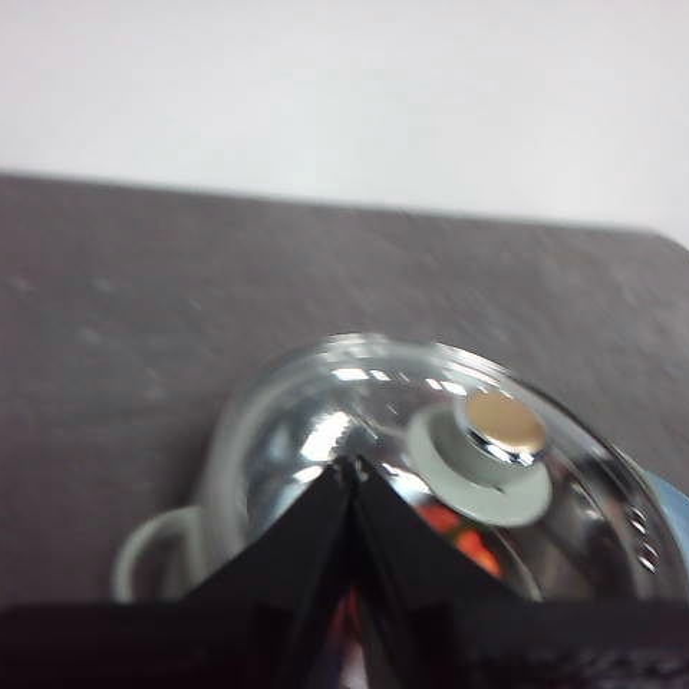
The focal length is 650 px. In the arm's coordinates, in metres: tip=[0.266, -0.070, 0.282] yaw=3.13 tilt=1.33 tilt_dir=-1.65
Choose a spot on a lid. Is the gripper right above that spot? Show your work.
Lid: at (563, 517)
Where the gripper would land: below the picture
Gap right in the picture ≈ 0.170 m
Gap up in the picture ≈ 0.167 m
Picture right, in the arm's axes = (cos(yaw), sin(yaw)) = (cos(3.13), sin(3.13)) = (-1.000, 0.012)
Picture up, in the arm's axes = (-sin(yaw), cos(yaw)) = (-0.012, -1.000)
Move = gap right · picture right + gap up · picture up = 0.170 · (-1.000, 0.012) + 0.167 · (-0.012, -1.000) = (-0.172, -0.165) m
Goal = tip + move = (0.266, -0.070) + (-0.172, -0.165) = (0.094, -0.235) m
Length of the move = √((-0.172)² + (-0.165)²) = 0.238 m
Lined up (within 0.02 m)? 0.238 ≥ 0.02, so no
